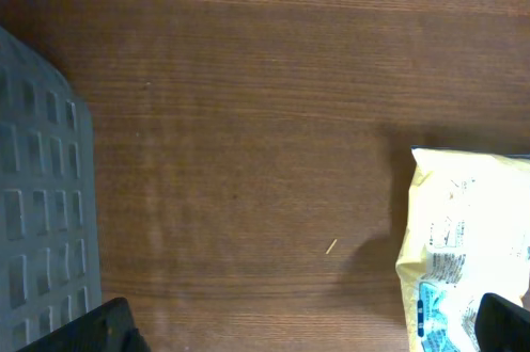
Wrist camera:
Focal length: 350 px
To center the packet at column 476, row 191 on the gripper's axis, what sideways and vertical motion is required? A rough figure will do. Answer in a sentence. The sideways and vertical offset from the gripper's axis to the packet at column 476, row 191 is 0.14 m to the right and 0.06 m down.
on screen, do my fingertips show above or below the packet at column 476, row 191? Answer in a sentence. The fingertips appear below the packet at column 476, row 191 in the photo.
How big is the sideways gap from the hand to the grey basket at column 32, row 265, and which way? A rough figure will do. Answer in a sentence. The side offset from the fingertips to the grey basket works out to 0.17 m to the left.
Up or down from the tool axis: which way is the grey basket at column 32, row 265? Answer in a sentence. In the gripper's frame, pointing straight at the grey basket at column 32, row 265 requires the gripper to move down.
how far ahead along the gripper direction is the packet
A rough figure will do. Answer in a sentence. The forward distance from the fingertips along the approach axis to the packet is 0.19 m.
